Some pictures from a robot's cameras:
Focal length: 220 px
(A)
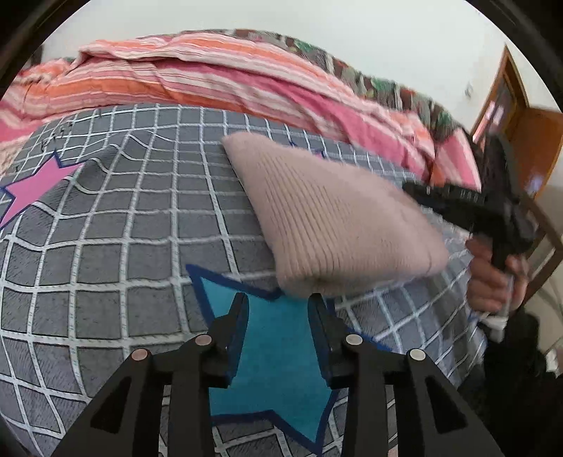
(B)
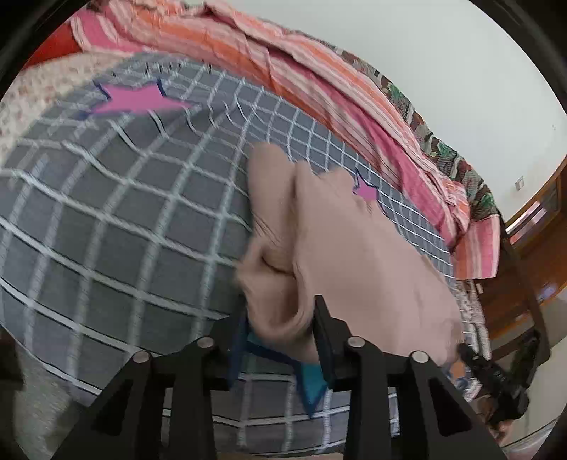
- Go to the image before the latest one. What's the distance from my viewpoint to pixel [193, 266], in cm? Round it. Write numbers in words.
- Fifteen centimetres
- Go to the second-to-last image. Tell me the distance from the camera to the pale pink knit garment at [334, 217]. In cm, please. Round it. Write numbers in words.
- Fifteen centimetres
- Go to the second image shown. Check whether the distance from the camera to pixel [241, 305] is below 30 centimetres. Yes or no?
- Yes
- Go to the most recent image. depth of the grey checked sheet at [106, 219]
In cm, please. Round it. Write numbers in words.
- Eleven centimetres
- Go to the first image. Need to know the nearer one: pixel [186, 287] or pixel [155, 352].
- Pixel [155, 352]
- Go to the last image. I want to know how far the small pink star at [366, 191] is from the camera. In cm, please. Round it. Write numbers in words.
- Forty-four centimetres
